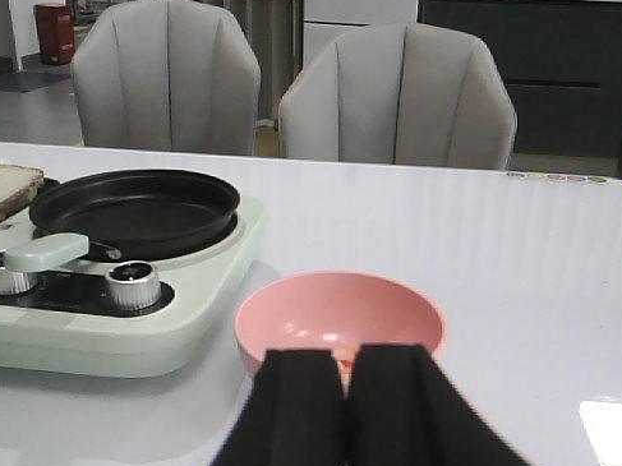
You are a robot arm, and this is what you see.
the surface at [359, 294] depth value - 44.3 cm
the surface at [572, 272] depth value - 60.0 cm
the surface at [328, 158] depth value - 132.6 cm
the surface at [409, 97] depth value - 132.2 cm
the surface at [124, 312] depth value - 39.4 cm
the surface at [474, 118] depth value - 123.4 cm
